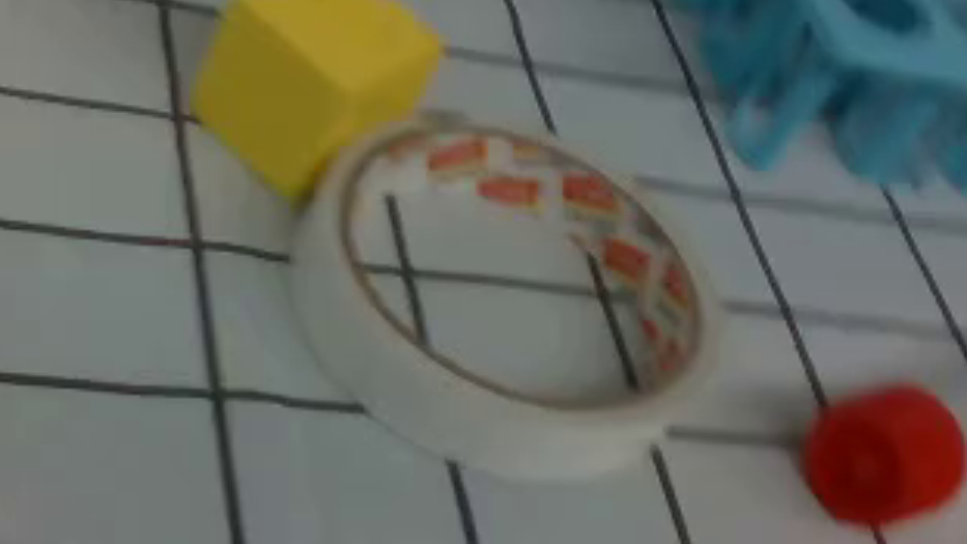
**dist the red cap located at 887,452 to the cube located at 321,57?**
0.139 m.

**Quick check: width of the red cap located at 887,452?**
0.031 m.

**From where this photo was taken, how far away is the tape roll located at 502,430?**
0.353 m.

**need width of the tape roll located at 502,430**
0.083 m.

